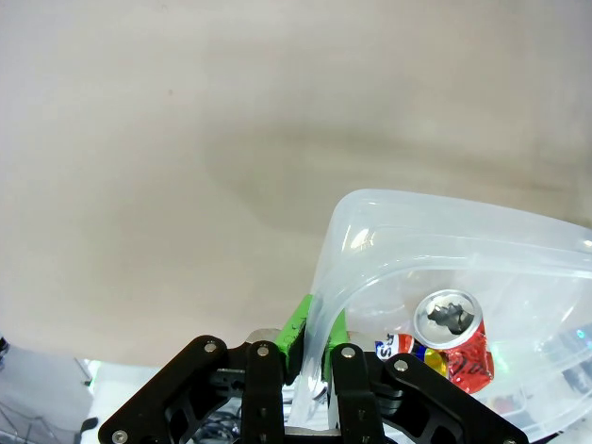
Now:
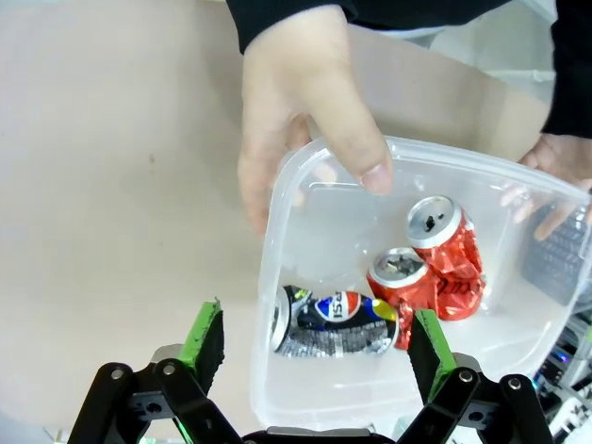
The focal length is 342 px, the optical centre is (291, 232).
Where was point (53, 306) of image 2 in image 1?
[34, 177]
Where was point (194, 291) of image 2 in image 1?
[204, 142]
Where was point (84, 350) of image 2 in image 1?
[70, 234]
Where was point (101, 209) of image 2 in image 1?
[90, 43]
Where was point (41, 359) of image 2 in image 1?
[24, 251]
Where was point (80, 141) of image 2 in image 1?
out of view
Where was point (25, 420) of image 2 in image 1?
[12, 335]
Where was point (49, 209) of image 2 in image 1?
[33, 56]
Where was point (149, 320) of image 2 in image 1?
[147, 185]
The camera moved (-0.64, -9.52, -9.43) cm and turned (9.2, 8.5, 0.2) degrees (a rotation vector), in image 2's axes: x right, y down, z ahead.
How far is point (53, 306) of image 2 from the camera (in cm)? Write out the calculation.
Match in image 1: (34, 177)
Lens distortion: too large to triangulate
Depth by eye ≈ 31.3 cm
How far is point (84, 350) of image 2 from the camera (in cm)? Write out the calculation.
Match in image 1: (70, 234)
Lens distortion: too large to triangulate
Depth by eye ≈ 34.1 cm
